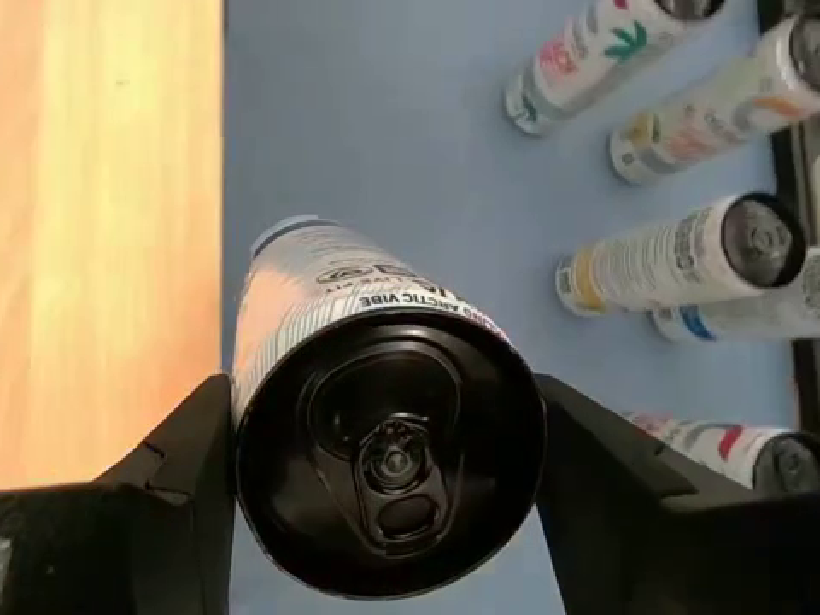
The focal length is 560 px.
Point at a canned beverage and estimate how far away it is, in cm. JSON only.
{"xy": [725, 255], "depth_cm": 29.1}
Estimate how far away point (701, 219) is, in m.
0.305
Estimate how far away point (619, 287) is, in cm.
36.6
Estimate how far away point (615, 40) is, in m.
0.327
